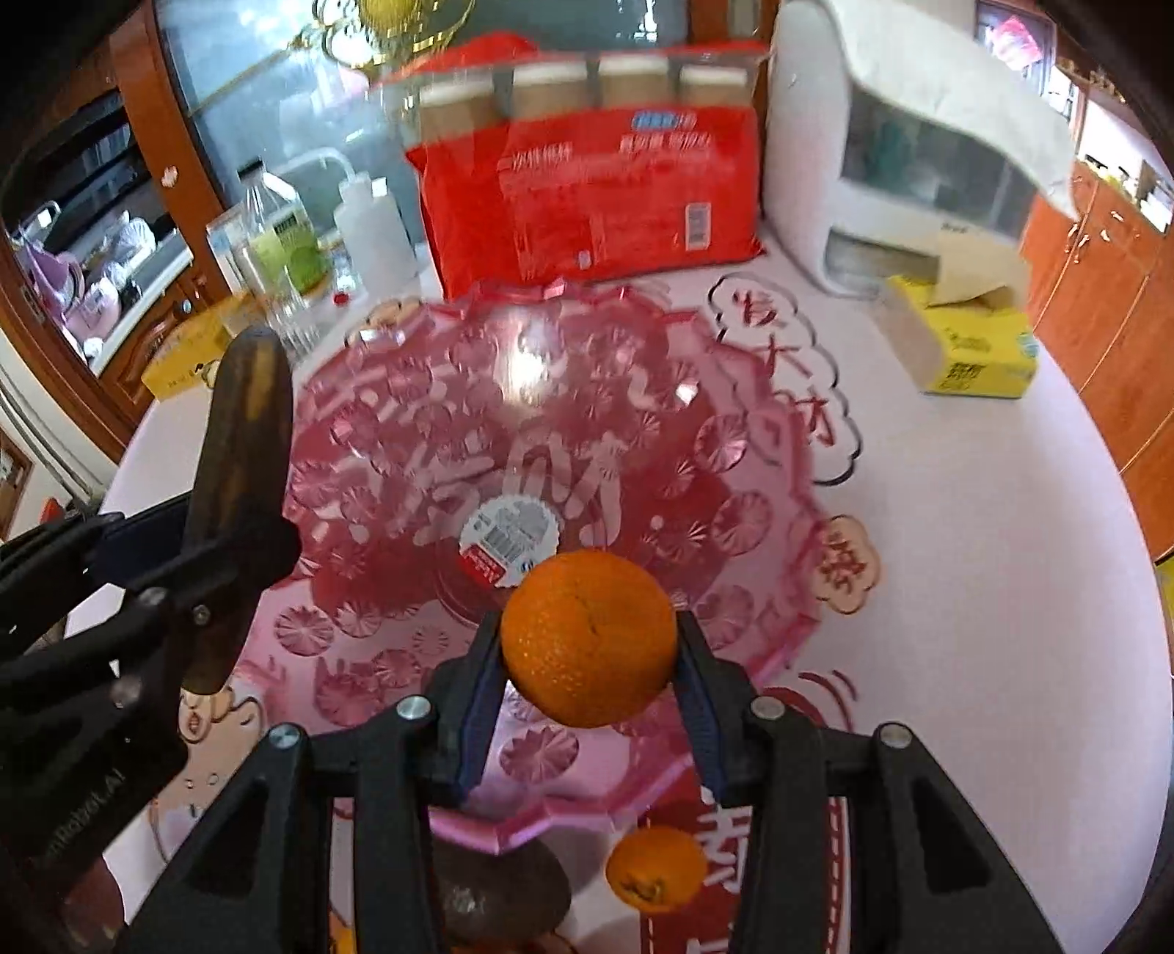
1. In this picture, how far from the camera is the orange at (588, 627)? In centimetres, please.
9.3 cm
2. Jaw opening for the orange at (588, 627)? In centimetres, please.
4.1 cm
